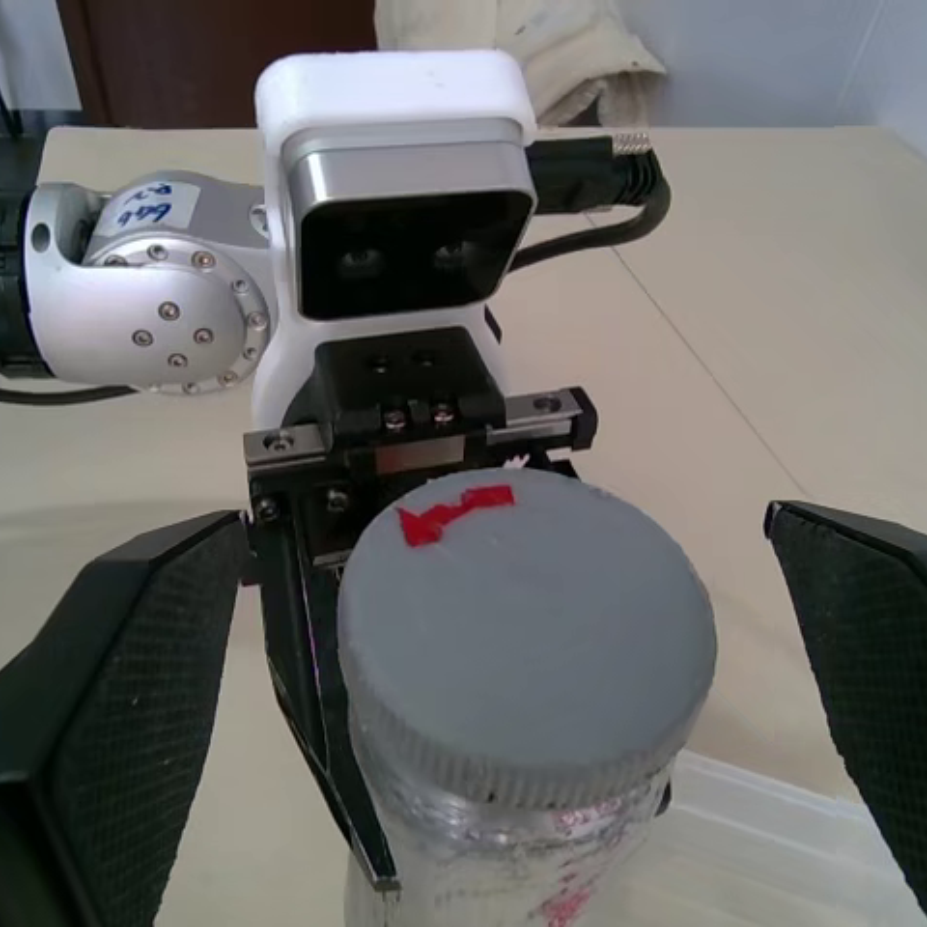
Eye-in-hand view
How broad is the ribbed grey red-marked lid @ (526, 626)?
4 centimeters
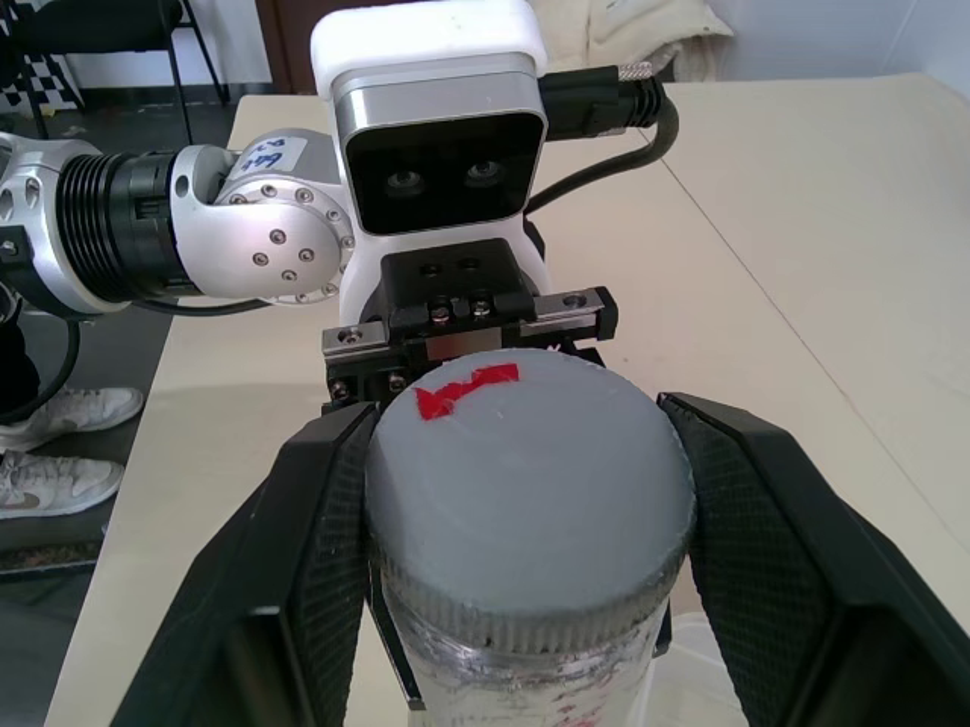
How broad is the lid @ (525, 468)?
5 centimeters
